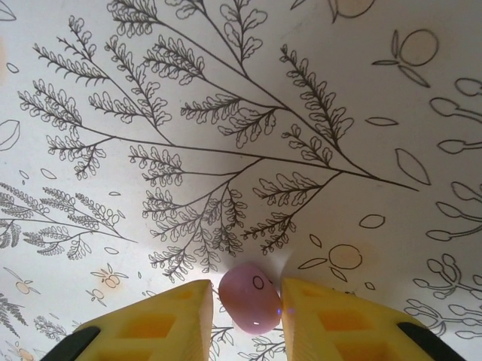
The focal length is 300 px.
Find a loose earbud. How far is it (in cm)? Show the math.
Pixel: (249, 305)
Edges: (231, 269), (272, 330)
Span in pixels = √((272 - 231)² + (330 - 269)²) = 73 px
True span ≈ 2.3 cm
Distance from the camera = focal length · true span / span in pixels = 300 · 2.3 / 73 = 9.5 cm
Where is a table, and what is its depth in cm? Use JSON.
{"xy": [226, 113], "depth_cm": 7.7}
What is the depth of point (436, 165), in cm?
6.7
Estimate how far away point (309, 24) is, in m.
0.06
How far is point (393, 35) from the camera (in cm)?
5.9
